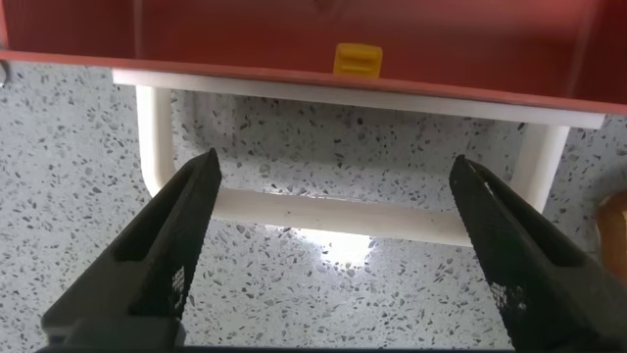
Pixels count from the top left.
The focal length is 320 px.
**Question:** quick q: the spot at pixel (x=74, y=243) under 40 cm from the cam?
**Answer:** Yep

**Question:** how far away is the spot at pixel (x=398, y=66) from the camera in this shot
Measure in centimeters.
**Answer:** About 13.8 cm.

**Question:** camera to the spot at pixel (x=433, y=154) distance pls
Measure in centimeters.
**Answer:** 15.5 cm.

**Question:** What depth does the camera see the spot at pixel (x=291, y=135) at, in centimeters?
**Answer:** The depth is 15.6 cm.

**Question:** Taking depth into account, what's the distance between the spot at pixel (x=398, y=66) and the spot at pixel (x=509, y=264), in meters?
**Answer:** I get 0.092 m.

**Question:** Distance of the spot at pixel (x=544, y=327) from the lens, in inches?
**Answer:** Around 2.7 in.

